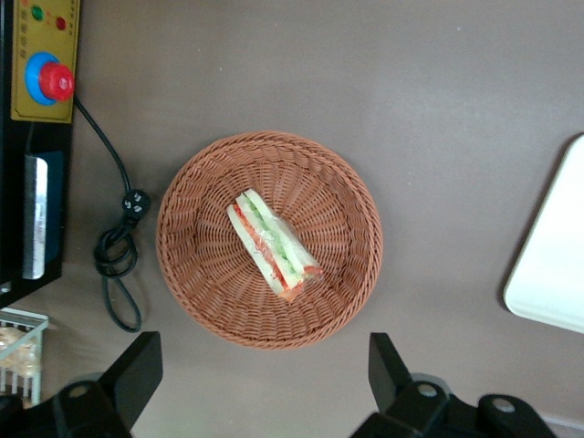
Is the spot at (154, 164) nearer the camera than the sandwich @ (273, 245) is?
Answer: No.
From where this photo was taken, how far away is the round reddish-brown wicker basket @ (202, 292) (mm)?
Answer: 503 mm.
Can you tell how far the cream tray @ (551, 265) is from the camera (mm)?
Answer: That's 493 mm.
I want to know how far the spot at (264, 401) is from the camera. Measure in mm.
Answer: It's about 576 mm away.
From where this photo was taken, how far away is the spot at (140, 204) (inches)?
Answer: I'd say 19.0 in.
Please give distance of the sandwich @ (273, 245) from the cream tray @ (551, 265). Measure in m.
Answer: About 0.396 m, straight-line.
